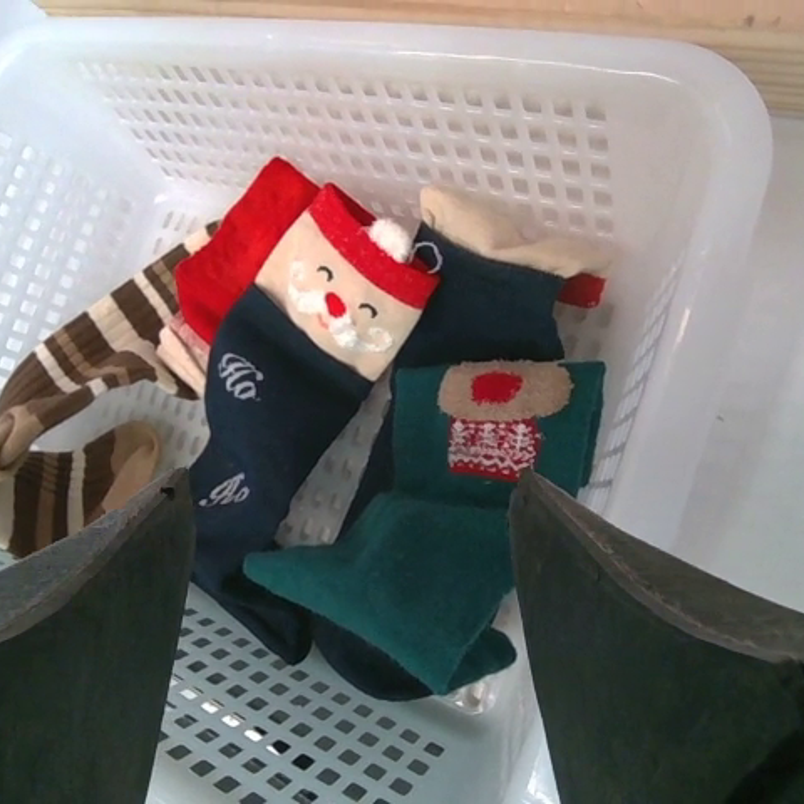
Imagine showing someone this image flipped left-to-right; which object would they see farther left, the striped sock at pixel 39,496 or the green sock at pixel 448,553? the green sock
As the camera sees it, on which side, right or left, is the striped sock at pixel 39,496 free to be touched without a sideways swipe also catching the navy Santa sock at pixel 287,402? left
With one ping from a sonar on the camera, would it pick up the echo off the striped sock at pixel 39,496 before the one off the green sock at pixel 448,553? no
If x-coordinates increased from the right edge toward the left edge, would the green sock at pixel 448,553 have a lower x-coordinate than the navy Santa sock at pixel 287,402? yes
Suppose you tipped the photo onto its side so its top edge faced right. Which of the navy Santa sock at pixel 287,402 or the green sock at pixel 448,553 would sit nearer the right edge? the navy Santa sock
